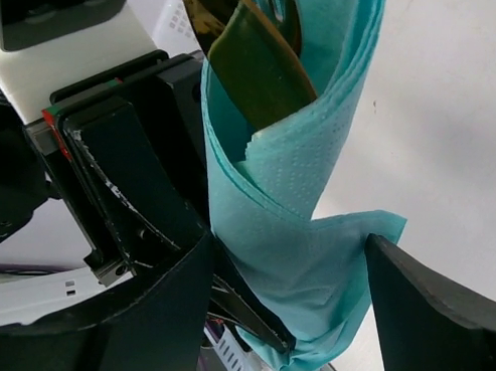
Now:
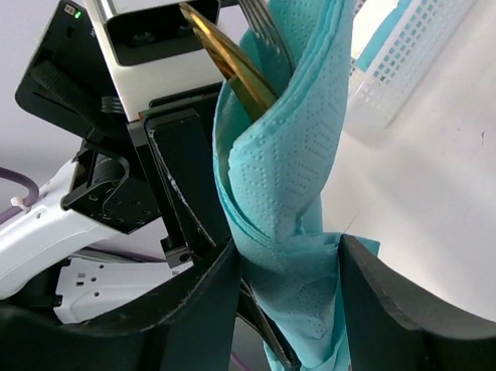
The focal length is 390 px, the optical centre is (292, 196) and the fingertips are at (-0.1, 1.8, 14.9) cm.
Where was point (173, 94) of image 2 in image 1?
[79, 81]
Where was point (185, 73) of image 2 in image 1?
[90, 54]
